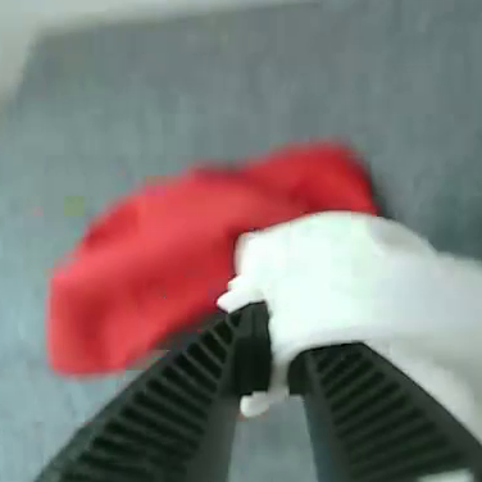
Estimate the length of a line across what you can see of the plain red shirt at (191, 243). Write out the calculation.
Actual span ≈ 19.9 cm
Opposite edges: (48, 331), (346, 148)
Apparent span = √((346 - 48)² + (331 - 148)²) = 350 px
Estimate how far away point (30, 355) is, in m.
0.388
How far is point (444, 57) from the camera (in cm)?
38.8
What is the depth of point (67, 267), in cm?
29.5
